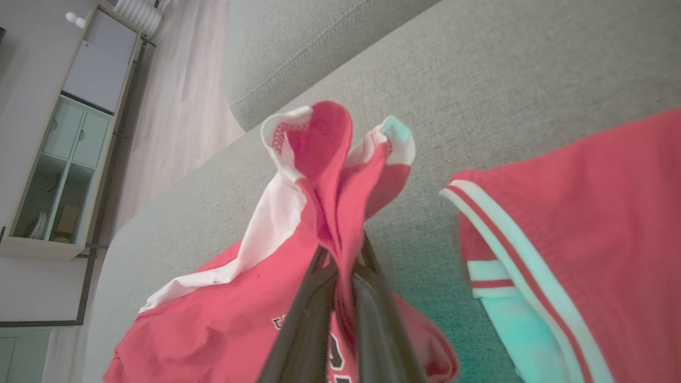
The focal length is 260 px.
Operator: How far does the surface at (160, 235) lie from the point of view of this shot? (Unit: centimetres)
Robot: About 37.8 centimetres
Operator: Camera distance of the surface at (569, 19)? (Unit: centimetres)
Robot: About 14.2 centimetres
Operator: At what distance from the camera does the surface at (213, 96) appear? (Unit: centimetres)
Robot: About 131.5 centimetres
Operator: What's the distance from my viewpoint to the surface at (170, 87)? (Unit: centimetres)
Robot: About 177.1 centimetres
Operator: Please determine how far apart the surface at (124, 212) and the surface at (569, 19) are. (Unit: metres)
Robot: About 2.205 metres
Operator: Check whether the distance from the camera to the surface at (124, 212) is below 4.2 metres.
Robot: Yes
